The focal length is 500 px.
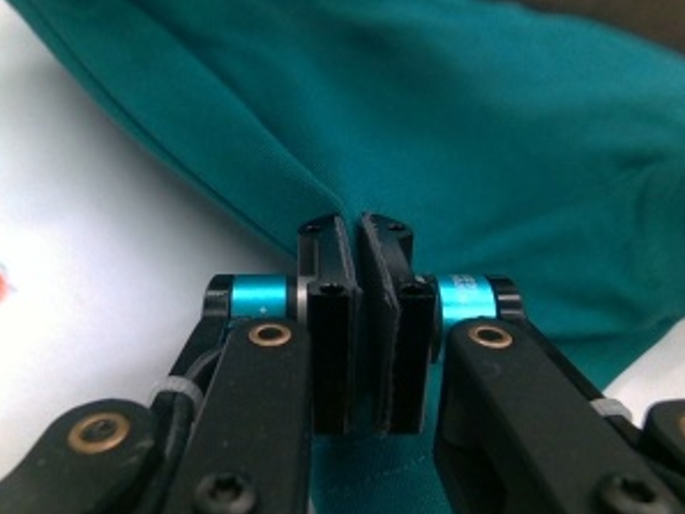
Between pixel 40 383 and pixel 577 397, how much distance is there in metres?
0.109

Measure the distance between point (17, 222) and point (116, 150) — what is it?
3.8 centimetres

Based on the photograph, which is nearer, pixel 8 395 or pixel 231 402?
pixel 231 402

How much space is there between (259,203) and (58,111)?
0.304 feet

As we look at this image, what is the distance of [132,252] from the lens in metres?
0.135

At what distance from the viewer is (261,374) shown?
0.065 m

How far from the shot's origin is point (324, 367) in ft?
0.280

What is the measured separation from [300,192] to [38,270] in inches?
2.87

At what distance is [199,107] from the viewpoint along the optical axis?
118 mm

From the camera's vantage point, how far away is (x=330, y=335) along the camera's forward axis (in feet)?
0.276

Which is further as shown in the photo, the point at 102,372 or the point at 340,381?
the point at 102,372

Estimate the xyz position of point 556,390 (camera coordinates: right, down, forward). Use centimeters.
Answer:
(2.6, 1.6, 6.3)

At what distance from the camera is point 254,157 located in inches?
4.50

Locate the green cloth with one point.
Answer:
(510, 125)

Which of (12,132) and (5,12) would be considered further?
(5,12)

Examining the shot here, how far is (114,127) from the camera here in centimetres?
15.9

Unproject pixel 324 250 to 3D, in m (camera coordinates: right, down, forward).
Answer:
(-0.004, -0.001, 0.094)

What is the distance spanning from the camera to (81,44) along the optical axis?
12.2 cm
